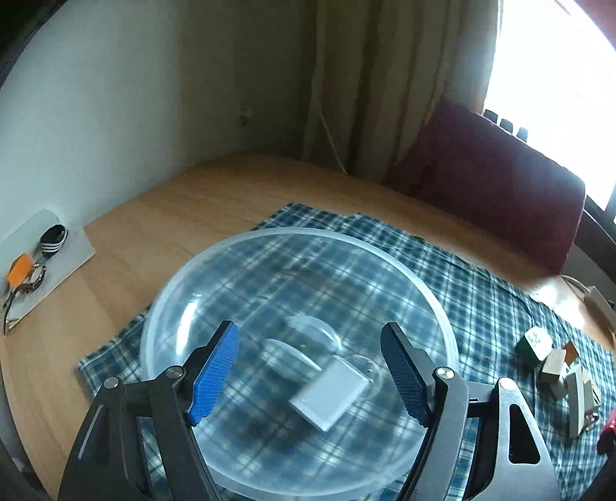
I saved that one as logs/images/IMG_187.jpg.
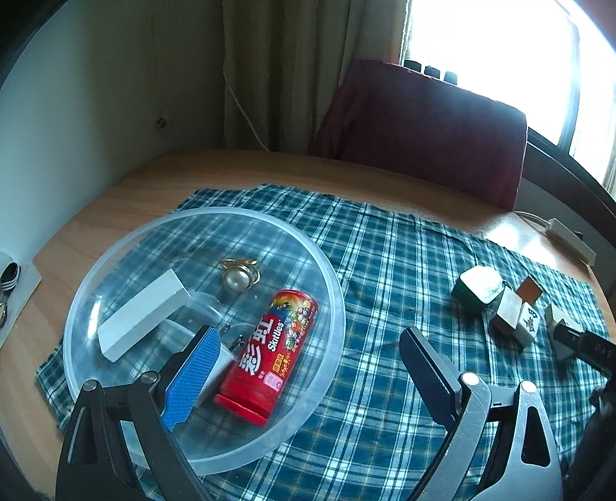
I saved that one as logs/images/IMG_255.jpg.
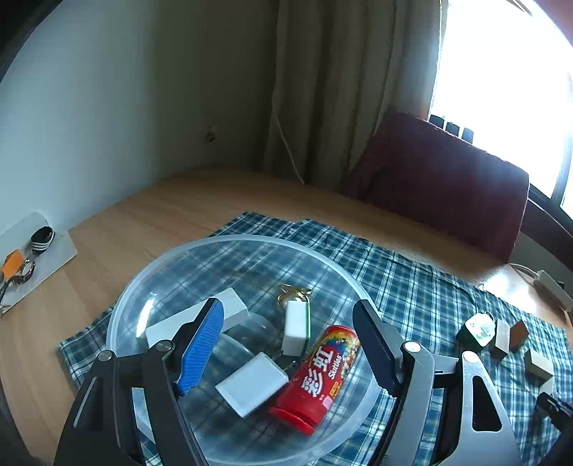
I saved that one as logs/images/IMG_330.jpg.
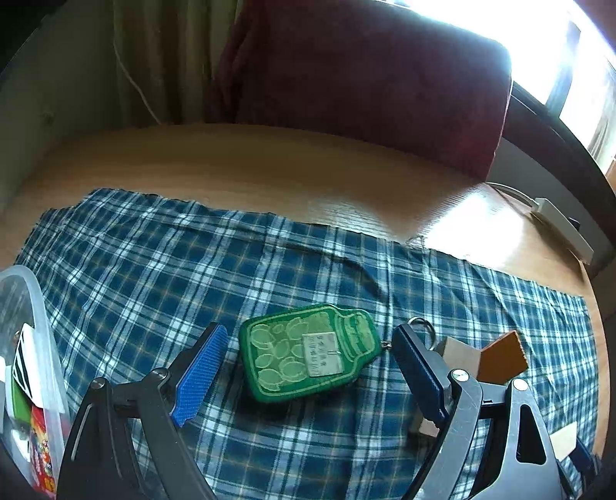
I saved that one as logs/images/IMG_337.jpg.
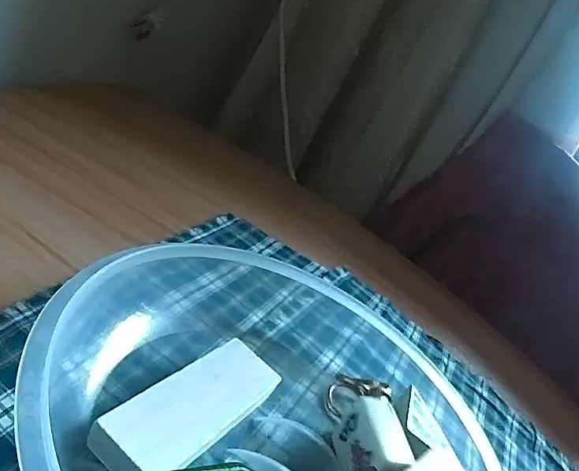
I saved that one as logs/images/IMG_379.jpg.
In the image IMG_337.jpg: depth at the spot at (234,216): 157 mm.
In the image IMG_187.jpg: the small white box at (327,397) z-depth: 123 mm.
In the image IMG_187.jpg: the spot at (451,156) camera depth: 424 mm.
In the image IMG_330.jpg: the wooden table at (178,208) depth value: 359 mm.
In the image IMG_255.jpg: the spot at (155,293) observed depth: 153 mm.
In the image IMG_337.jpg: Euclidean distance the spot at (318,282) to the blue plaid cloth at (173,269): 88 mm.
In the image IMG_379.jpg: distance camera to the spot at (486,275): 597 mm.
